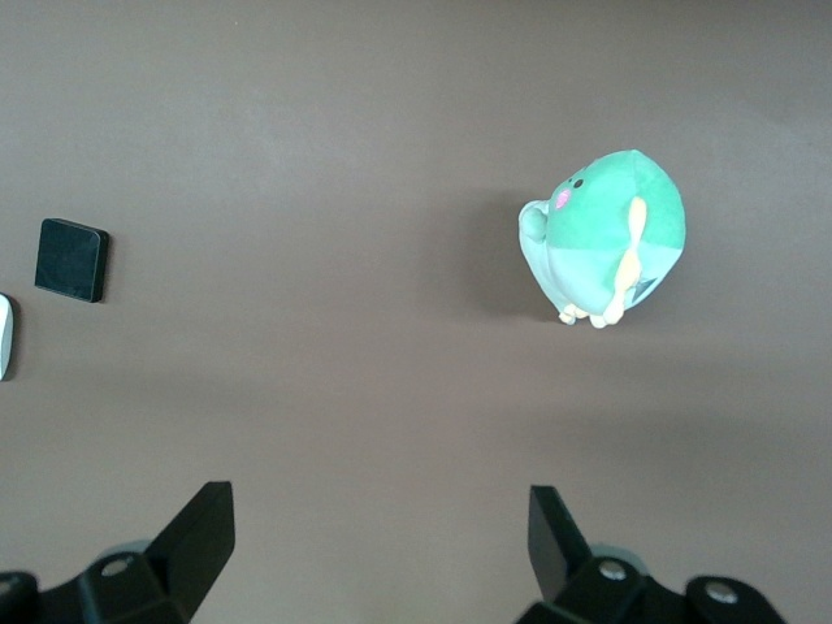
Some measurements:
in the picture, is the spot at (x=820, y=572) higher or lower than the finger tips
In the picture, the spot at (x=820, y=572) appears lower than the finger tips.
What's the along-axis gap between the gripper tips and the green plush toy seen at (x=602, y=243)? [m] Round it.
About 0.21 metres.
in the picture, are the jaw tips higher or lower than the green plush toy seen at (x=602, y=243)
The jaw tips are lower in the picture.
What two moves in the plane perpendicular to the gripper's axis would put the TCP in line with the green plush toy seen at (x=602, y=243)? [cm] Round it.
You'd move 15 centimetres to the right and 9 centimetres up.
